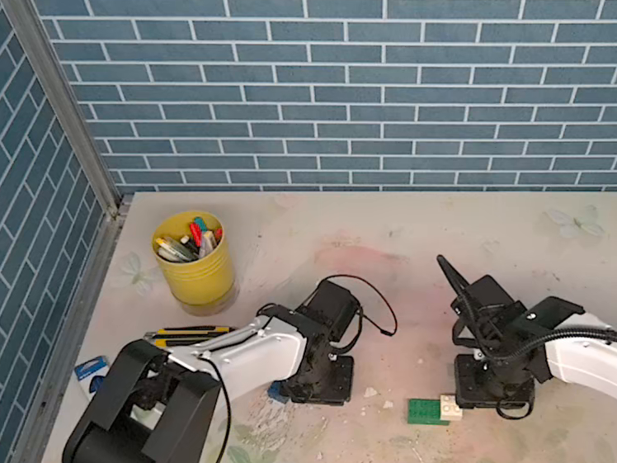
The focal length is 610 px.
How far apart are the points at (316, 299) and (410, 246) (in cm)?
41.5
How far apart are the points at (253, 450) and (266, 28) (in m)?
0.661
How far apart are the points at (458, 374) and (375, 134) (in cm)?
53.1
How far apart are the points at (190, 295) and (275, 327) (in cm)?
41.0
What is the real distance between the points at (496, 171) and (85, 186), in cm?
81.2
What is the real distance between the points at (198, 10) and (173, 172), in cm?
37.1
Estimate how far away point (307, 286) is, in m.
1.094
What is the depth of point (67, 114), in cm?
107.5
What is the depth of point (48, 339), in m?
1.046
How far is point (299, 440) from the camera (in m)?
0.915
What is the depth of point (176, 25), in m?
0.976
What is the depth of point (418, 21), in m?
0.977
